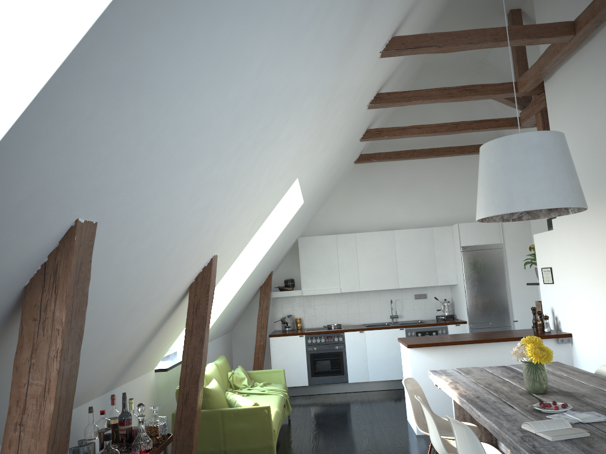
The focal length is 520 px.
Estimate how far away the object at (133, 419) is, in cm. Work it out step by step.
Endpoints: (131, 398), (134, 438)
Physical span ≈ 23.7 cm
Span in the image = √((134 - 131)² + (438 - 398)²) = 40 px
Depth = focal length · physical span / span in the image = 520 · 23.7 / 40 = 308.1 cm
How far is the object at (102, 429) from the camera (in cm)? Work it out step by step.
Endpoints: (103, 410), (100, 450)
Physical span ≈ 23.4 cm
Span in the image = √((103 - 100)² + (450 - 410)²) = 40 px
Depth = focal length · physical span / span in the image = 520 · 23.4 / 40 = 304.2 cm
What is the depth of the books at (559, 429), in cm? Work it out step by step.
Endpoints: (521, 425), (589, 435)
Physical span ≈ 34.2 cm
Span in the image = √((589 - 521)² + (435 - 425)²) = 69 px
Depth = focal length · physical span / span in the image = 520 · 34.2 / 69 = 257.7 cm
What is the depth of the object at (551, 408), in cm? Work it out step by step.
Endpoints: (534, 408), (571, 405)
Physical span ≈ 21.1 cm
Span in the image = √((571 - 534)² + (408 - 405)²) = 37 px
Depth = focal length · physical span / span in the image = 520 · 21.1 / 37 = 296.5 cm
